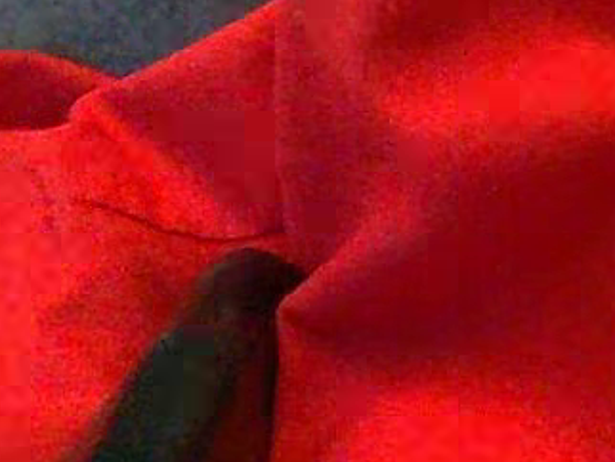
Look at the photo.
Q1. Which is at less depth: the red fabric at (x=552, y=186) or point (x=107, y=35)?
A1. The red fabric at (x=552, y=186)

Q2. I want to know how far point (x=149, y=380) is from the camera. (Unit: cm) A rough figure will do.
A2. 7 centimeters

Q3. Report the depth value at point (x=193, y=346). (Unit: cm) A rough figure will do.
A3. 7 centimeters

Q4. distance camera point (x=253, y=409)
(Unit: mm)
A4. 74 millimeters

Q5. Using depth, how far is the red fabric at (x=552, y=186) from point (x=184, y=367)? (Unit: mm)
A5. 36 millimeters

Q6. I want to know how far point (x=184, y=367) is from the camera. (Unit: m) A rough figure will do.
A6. 0.07 meters

